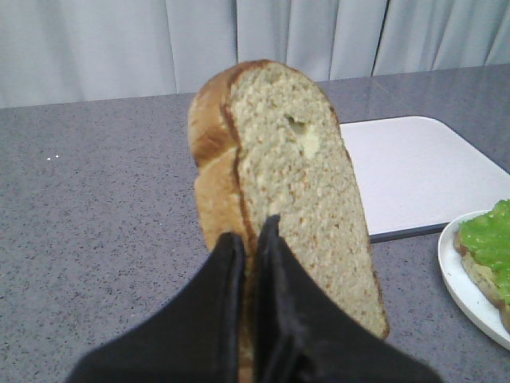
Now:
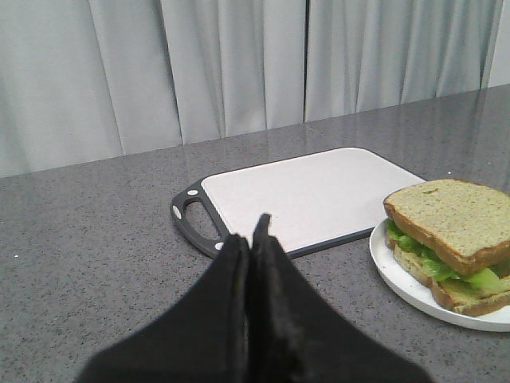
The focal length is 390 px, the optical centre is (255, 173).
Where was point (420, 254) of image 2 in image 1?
[495, 272]
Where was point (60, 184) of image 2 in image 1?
[113, 120]
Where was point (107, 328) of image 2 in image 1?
[156, 295]
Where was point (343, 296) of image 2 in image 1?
[401, 301]
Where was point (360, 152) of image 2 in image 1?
[433, 123]
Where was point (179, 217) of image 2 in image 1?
hidden
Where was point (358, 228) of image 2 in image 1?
[424, 222]
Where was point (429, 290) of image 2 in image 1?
[498, 311]
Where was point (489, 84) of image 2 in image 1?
out of view
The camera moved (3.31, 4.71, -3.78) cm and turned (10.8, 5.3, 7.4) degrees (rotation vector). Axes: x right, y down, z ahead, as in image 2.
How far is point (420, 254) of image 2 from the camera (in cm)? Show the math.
In image 1: (495, 272)
Lens distortion: small
With the camera's turn undone = (495, 272) rotated by (-10.8, -5.3, -7.4) degrees = (475, 316)
Parallax in y = 316 - 254 = 62 px
Pixels from centre = 316 - 173 = 143 px
Depth = (focal length × move down - pixels from centre × move ahead) / parallax = (390 × 4.71 - 143 × (-3.78)) / 62 = (1836.9 - (-540.54)) / 62 = 2377.44 / 62 = 38.3 cm
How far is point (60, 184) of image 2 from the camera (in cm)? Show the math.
In image 1: (113, 120)
Lens distortion: small
With the camera's turn undone = (113, 120) rotated by (-10.8, -5.3, -7.4) degrees = (70, 215)
Parallax in y = 215 - 184 = 31 px
Pixels from centre = 215 - 173 = 42 px
Depth = (focal length × move down - pixels from centre × move ahead) / parallax = (390 × 4.71 - 42 × (-3.78)) / 31 = (1836.9 - (-158.76)) / 31 = 1995.66 / 31 = 64.4 cm
